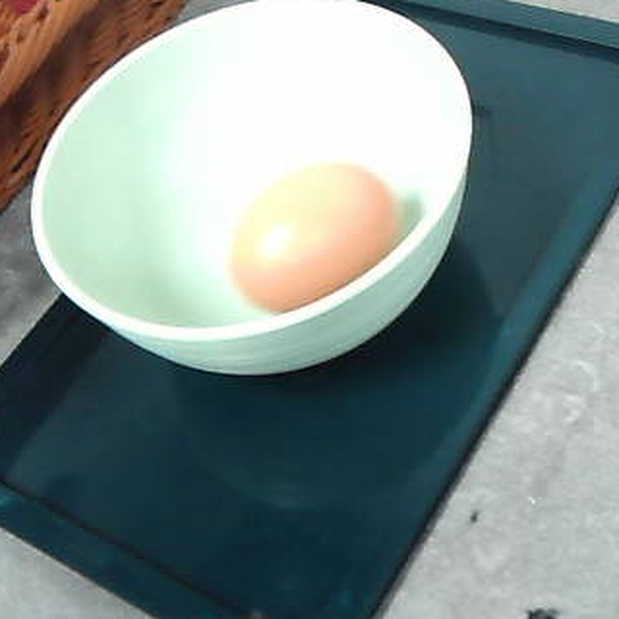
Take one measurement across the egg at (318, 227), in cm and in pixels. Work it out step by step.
Actual size ≈ 5.7 cm
Edge pixels: (230, 272), (393, 191)
Apparent size = √((393 − 230)² + (272 − 191)²) = 182 px
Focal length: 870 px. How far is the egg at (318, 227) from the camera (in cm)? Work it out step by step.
Distance = focal length × actual size / apparent size = 870 × 5.7 / 182 = 27.2 cm
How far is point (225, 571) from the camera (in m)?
0.26
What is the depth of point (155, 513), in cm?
27.4
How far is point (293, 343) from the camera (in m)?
0.23
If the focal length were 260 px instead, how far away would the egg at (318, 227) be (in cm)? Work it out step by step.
Distance = focal length × actual size / apparent size = 260 × 5.7 / 182 = 8.1 cm
